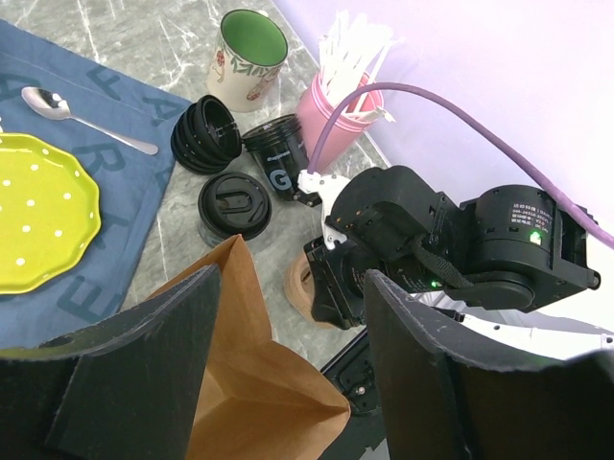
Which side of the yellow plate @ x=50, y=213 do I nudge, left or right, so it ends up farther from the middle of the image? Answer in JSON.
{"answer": "right"}
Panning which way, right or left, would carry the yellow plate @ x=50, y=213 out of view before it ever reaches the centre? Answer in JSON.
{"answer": "right"}
